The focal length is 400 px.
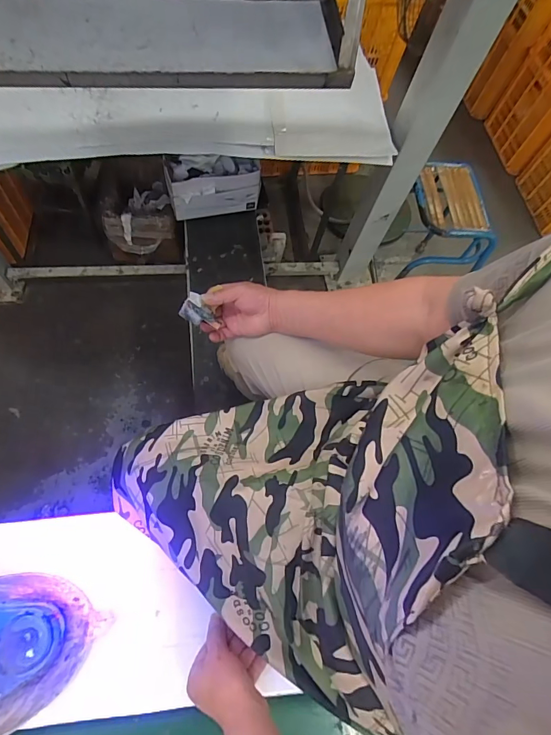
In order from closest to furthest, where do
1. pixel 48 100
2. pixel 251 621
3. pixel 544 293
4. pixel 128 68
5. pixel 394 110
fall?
pixel 544 293 < pixel 251 621 < pixel 128 68 < pixel 48 100 < pixel 394 110

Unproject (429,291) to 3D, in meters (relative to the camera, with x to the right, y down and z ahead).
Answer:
(0.168, -0.086, 0.473)

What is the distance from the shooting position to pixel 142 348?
1.589 m

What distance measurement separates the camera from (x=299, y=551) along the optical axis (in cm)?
47.0

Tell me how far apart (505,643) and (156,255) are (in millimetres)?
1704

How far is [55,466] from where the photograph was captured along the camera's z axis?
4.514 feet

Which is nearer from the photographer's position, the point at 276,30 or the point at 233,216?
the point at 276,30

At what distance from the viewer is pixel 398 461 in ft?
1.020

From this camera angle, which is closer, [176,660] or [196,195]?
[176,660]

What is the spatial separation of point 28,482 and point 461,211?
179.4 centimetres

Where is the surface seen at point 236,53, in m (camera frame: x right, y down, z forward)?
(-0.082, -0.624, 0.771)

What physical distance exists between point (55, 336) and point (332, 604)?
1546 mm

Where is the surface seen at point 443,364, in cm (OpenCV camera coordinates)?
(13.3, -0.3, 34.7)

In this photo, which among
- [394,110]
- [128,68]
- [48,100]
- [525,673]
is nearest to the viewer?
[525,673]

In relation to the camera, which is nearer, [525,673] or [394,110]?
[525,673]

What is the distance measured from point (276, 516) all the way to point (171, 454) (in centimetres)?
17.1

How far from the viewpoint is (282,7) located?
2.642 ft

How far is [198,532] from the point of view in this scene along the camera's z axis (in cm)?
50.9

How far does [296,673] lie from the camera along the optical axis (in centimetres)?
47.0

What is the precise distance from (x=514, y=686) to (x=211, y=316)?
0.534 metres

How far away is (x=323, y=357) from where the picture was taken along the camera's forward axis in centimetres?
64.5

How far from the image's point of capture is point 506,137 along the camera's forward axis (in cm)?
226.2

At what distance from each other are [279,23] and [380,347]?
0.713m
